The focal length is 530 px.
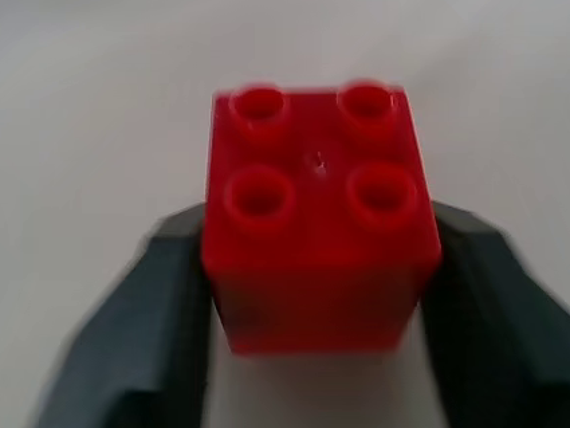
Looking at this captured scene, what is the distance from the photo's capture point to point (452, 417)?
7.5 cm

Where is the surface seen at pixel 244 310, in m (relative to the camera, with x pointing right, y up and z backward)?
(-0.006, -0.014, -0.081)

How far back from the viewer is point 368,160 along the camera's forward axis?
0.078 meters

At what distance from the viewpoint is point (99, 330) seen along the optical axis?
6.2cm

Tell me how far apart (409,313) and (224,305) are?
0.029 meters

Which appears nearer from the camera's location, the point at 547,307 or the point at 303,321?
the point at 547,307

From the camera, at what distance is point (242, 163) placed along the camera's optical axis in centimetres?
7.9

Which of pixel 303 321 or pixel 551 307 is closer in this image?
pixel 551 307

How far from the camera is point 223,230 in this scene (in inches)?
2.87

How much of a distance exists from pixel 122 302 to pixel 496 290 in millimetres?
46

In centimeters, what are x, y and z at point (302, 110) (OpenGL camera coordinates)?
(0.3, 1.6, -8.2)

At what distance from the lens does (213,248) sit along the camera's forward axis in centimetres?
7.2

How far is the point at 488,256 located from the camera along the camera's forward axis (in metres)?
0.070

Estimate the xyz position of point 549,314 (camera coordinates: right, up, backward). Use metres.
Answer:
(0.032, -0.012, -0.064)

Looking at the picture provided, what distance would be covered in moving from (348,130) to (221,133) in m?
0.020

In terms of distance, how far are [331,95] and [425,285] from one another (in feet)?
0.107

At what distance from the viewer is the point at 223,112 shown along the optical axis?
84mm

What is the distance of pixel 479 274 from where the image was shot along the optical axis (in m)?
0.068
